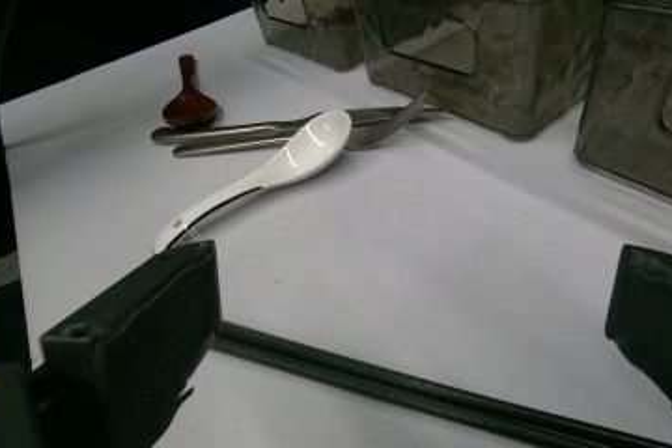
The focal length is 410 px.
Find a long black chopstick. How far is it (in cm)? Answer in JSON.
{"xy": [540, 428], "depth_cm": 12.7}
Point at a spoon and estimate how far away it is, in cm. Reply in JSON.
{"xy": [312, 148], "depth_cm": 24.3}
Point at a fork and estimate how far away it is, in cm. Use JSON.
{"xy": [366, 137], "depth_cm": 26.0}
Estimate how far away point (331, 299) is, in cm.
18.0
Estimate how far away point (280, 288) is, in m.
0.190
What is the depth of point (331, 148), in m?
0.236
